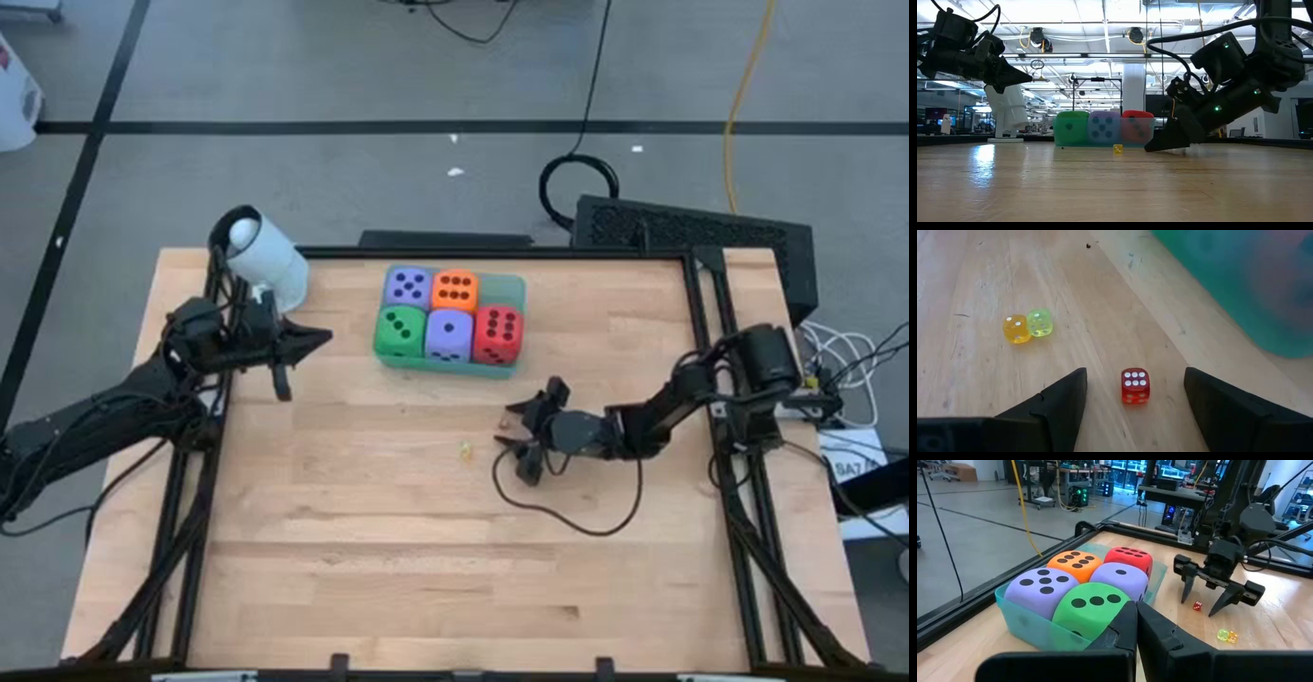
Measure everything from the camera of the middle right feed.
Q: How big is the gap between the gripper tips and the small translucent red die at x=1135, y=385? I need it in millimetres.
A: Estimated at 15 mm.
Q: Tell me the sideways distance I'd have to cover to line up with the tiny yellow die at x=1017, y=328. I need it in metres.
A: Best guess: 0.07 m left.
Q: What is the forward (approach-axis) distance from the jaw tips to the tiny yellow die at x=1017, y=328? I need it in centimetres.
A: Something like 2 cm.
